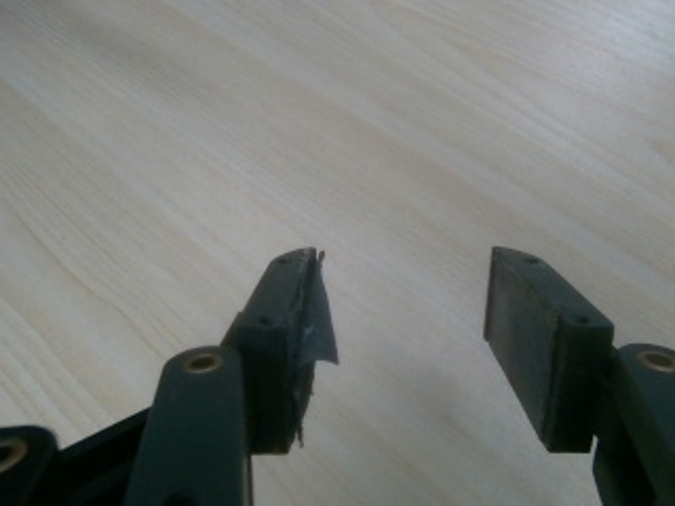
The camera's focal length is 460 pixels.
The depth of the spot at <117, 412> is 17.4 cm.
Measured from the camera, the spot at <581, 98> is 22.6 cm away.
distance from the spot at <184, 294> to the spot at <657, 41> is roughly 27.6 cm
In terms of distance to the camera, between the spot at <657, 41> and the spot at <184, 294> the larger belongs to the spot at <657, 41>.
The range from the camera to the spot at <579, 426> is 7.4 cm.
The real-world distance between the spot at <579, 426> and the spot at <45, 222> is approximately 22.5 cm.
